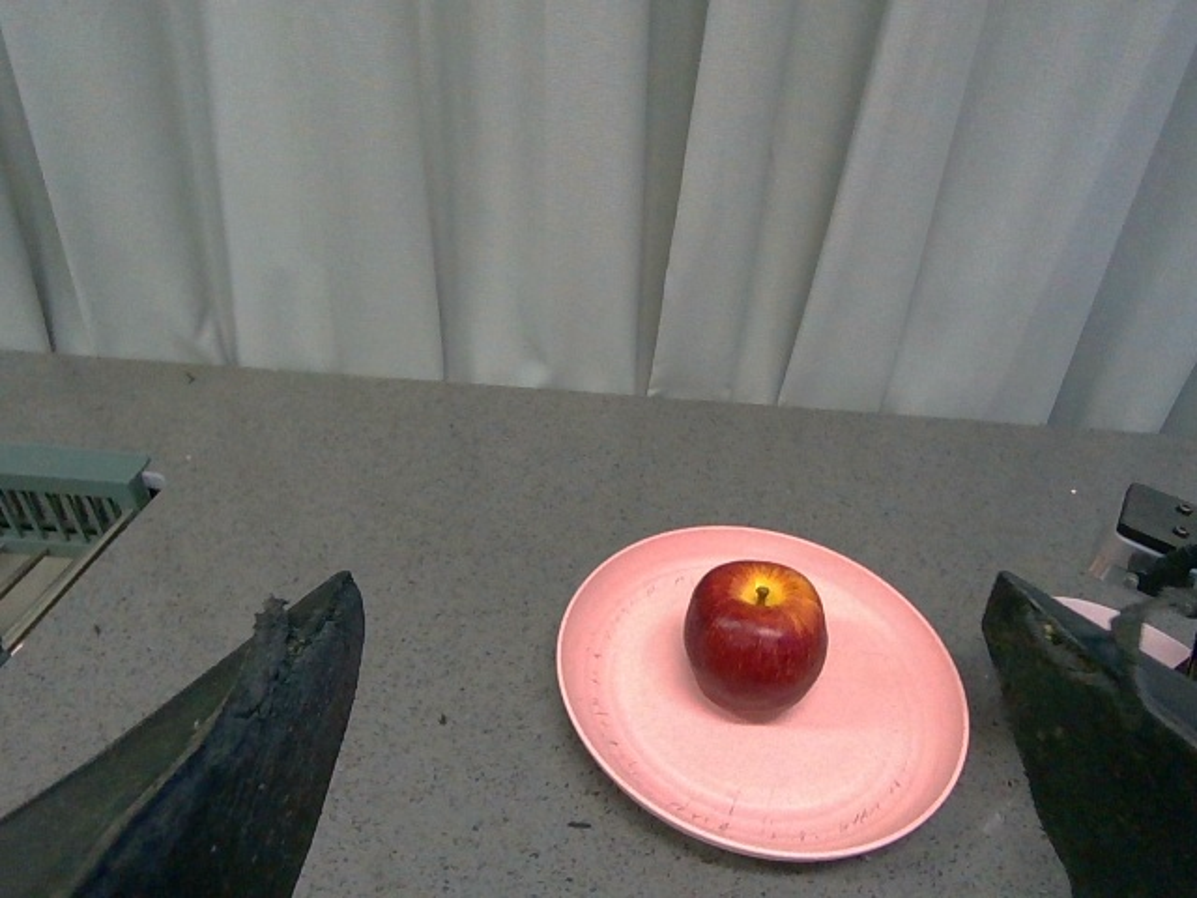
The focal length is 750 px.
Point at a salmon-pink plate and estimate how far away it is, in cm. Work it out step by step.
Location: (829, 781)
Opposite edges: (561, 626), (962, 760)
Size in the image = √((962 − 561)² + (760 − 626)²) = 423 px
Actual size ≈ 22.1 cm
Distance from the camera = focal length × actual size / size in the image = 750 × 22.1 / 423 = 39.2 cm
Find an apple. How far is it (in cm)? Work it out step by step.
Location: (754, 635)
Opposite edges: (755, 560), (755, 717)
Size in the image = 717 − 560 = 157 px
Actual size ≈ 8.4 cm
Distance from the camera = focal length × actual size / size in the image = 750 × 8.4 / 157 = 40.1 cm
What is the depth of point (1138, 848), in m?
0.075
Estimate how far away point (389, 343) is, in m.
0.723
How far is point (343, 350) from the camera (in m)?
0.732
